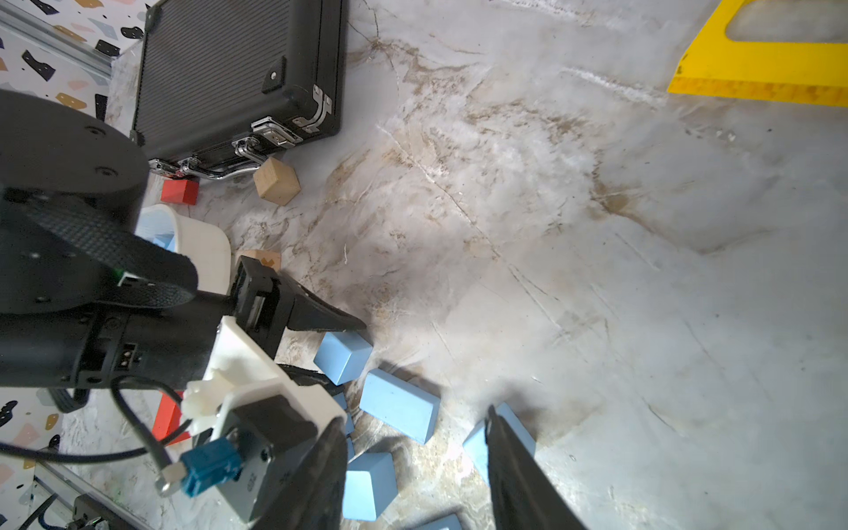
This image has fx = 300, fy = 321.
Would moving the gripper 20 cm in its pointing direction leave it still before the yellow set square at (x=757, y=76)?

No

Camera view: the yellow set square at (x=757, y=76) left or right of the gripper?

Right

